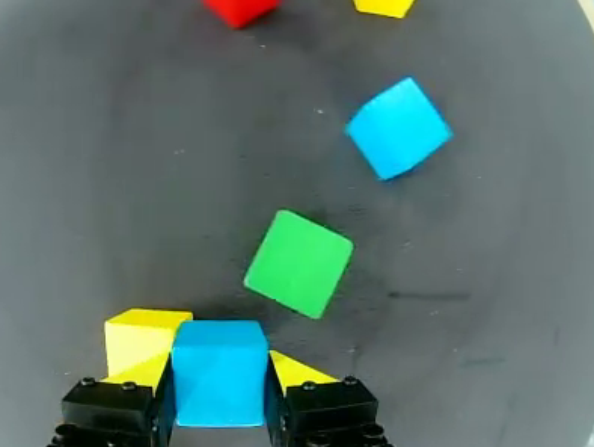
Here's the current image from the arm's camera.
Who's farther from the camera here, the surface at (71, 172) or the surface at (483, 175)? -> The surface at (483, 175).
Give me the depth of the surface at (196, 32). -> About 14.0 cm.
Relative to the camera, is the surface at (207, 145) nearer than the surface at (241, 366)? -> No.
The surface at (48, 351) and the surface at (71, 172): distance? -> About 9.8 cm.
